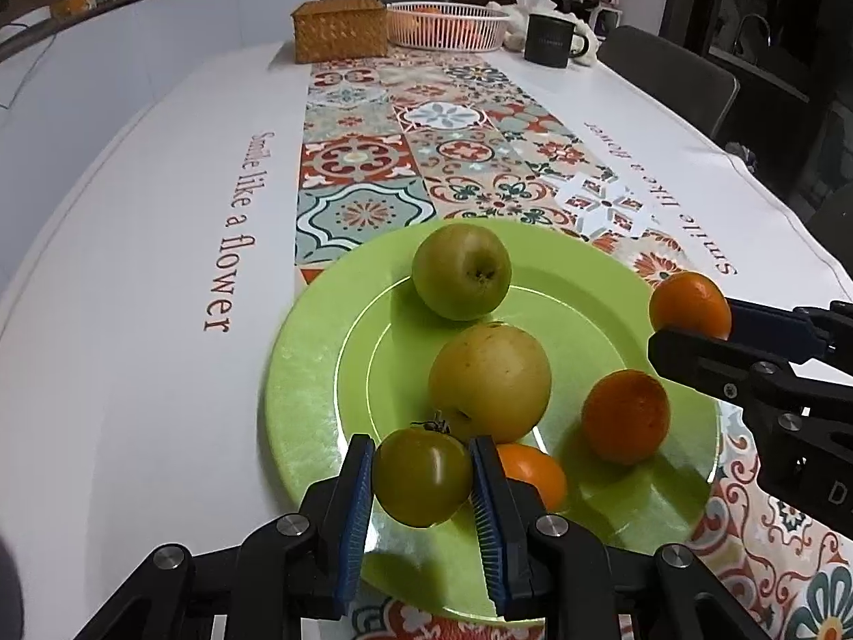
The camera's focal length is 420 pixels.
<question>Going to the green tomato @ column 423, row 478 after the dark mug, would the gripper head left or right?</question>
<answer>left</answer>
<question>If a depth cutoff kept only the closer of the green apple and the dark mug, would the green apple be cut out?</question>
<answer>no</answer>
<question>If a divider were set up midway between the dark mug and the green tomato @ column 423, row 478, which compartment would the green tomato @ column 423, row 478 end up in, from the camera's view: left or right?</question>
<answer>left</answer>
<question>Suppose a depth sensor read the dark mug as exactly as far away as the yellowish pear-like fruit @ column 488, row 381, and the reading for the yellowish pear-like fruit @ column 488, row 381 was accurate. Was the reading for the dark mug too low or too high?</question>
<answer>too low</answer>
